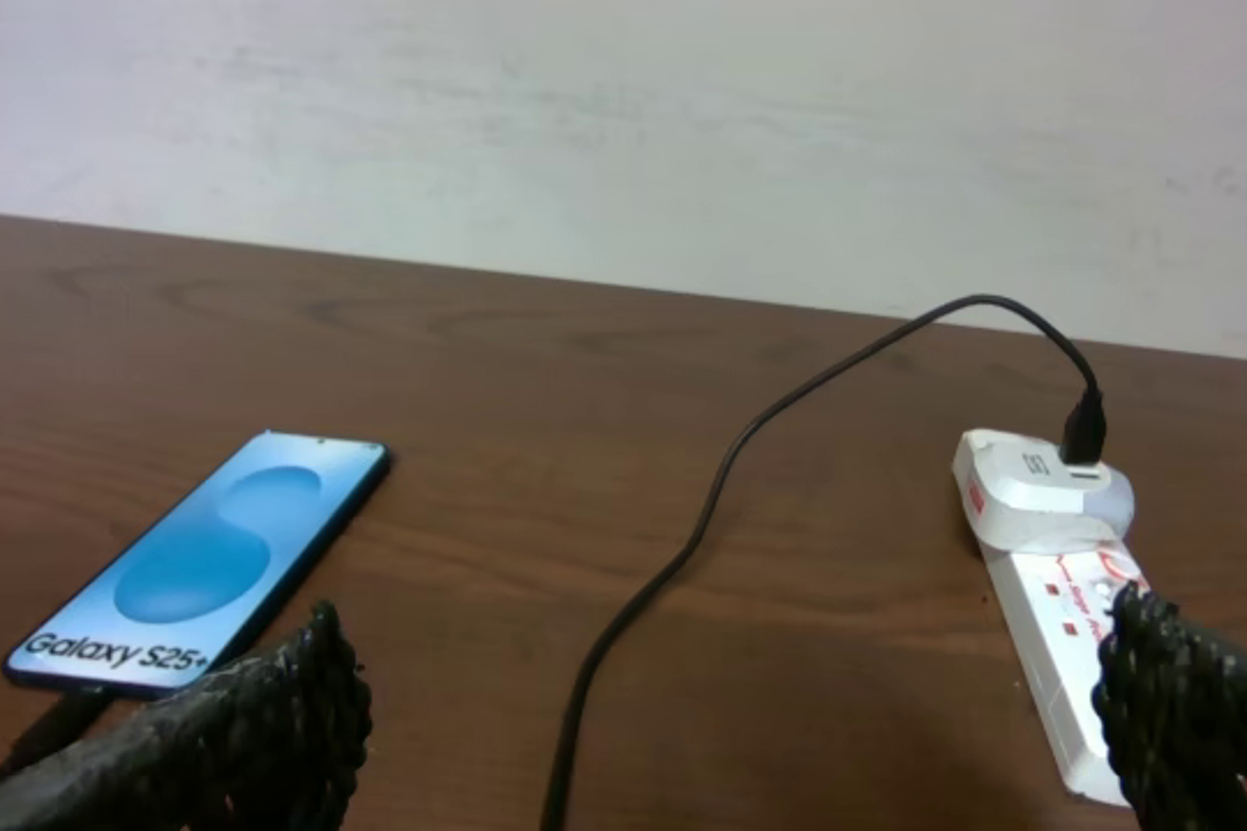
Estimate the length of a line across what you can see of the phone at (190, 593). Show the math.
Actual size ≈ 15.3 cm
Edge pixels: (88, 684), (363, 441)
Size in the image = sqrt((363 - 88)^2 + (684 - 441)^2) = 367 px
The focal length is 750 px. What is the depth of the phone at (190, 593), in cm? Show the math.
Distance = focal length * actual size / size in the image = 750 * 15.3 / 367 = 31.3 cm
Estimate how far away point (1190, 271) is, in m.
0.575
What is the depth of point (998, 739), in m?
0.277
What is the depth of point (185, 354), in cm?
47.4
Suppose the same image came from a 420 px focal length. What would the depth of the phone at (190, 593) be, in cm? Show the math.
Distance = focal length * actual size / size in the image = 420 * 15.3 / 367 = 17.5 cm
